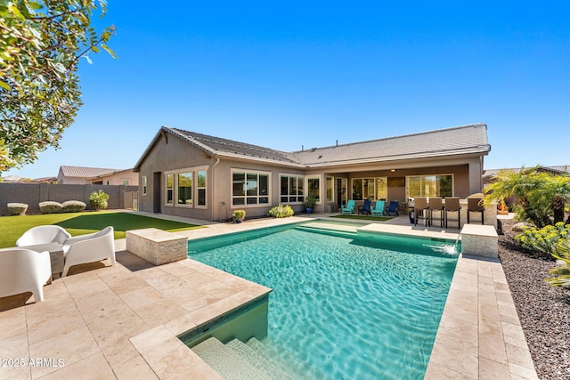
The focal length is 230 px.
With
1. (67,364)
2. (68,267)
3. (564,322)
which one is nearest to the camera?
(67,364)

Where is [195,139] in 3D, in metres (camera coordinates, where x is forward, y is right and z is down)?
(13.41, -5.23, -2.96)

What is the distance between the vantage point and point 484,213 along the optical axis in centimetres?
930

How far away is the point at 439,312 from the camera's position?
11.8 feet

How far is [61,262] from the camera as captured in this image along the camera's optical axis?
432 cm

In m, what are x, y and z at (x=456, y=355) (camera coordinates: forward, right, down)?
(2.33, 1.74, 1.68)

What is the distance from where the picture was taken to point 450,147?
42.2ft

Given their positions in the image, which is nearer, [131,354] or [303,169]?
[131,354]

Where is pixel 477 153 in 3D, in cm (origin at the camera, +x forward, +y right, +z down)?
(1005, 843, -160)

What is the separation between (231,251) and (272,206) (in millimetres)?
7303

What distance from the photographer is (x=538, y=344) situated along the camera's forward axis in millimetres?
2484

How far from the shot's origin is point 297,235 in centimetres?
951

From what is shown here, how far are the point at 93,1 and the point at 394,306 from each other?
18.4 feet

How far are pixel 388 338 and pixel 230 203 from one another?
34.1 feet

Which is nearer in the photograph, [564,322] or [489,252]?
[564,322]

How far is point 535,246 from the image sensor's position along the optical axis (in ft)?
19.8

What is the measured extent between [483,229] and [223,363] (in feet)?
25.6

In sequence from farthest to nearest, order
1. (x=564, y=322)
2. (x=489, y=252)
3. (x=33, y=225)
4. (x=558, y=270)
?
(x=33, y=225) > (x=489, y=252) > (x=558, y=270) > (x=564, y=322)

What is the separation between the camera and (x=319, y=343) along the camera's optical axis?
299cm

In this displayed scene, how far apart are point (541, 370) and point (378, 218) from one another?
11.7 metres

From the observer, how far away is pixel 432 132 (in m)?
16.1

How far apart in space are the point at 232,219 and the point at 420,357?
10.4 meters
